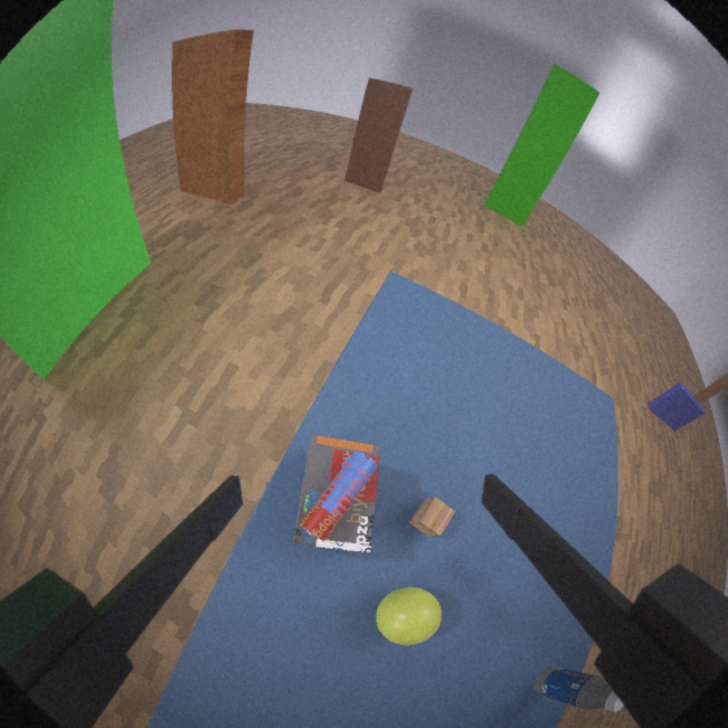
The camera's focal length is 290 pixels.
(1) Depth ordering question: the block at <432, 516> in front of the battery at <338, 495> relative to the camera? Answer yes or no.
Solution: No.
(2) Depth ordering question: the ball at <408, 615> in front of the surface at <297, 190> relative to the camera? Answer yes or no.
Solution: Yes.
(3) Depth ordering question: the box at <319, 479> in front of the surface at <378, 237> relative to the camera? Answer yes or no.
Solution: Yes.
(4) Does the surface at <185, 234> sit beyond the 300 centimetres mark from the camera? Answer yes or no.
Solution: No.
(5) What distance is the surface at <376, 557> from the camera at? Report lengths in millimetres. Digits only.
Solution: 236
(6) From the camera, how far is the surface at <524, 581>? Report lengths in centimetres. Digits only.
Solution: 23.7
